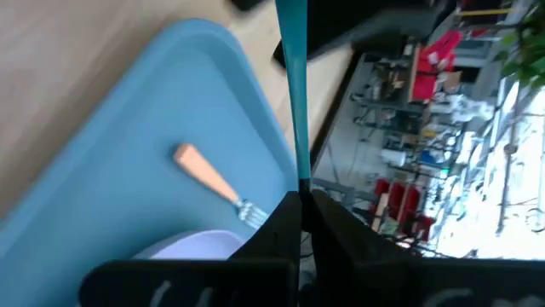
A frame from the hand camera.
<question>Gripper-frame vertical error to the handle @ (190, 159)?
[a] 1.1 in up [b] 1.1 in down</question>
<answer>b</answer>
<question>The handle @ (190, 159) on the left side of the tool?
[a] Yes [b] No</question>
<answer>a</answer>
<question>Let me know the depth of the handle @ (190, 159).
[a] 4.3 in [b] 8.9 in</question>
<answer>b</answer>
